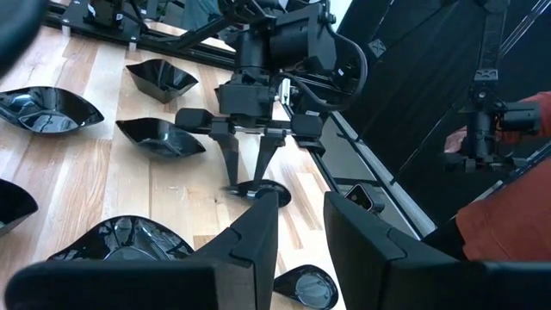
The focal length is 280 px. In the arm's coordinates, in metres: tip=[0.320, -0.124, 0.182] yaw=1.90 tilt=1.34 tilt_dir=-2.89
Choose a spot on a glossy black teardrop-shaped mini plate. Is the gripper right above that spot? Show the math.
Glossy black teardrop-shaped mini plate: at (45, 110)
Spot straight below the gripper: below the picture
Gap right in the picture ≈ -0.254 m
Gap up in the picture ≈ 0.225 m
Picture right, in the arm's axes = (cos(yaw), sin(yaw)) = (cos(1.90), sin(1.90)) = (-0.323, 0.946)
Picture up, in the arm's axes = (-sin(yaw), cos(yaw)) = (-0.946, -0.323)
Move = gap right × picture right + gap up × picture up = -0.254 × (-0.323, 0.946) + 0.225 × (-0.946, -0.323) = (-0.131, -0.313) m
Target = tip + move = (0.320, -0.124) + (-0.131, -0.313) = (0.189, -0.437) m
Length of the move = √((-0.131)² + (-0.313)²) = 0.339 m
Lined up (within 0.02 m)? 0.339 ≥ 0.02, so no
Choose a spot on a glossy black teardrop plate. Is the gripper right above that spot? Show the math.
Glossy black teardrop plate: at (153, 133)
Spot straight below the gripper: below the picture
Gap right in the picture ≈ -0.129 m
Gap up in the picture ≈ 0.233 m
Picture right, in the arm's axes = (cos(yaw), sin(yaw)) = (cos(1.90), sin(1.90)) = (-0.323, 0.946)
Picture up, in the arm's axes = (-sin(yaw), cos(yaw)) = (-0.946, -0.323)
Move = gap right × picture right + gap up × picture up = -0.129 × (-0.323, 0.946) + 0.233 × (-0.946, -0.323) = (-0.179, -0.197) m
Target = tip + move = (0.320, -0.124) + (-0.179, -0.197) = (0.141, -0.321) m
Length of the move = √((-0.179)² + (-0.197)²) = 0.266 m
Lined up (within 0.02 m)? 0.266 ≥ 0.02, so no
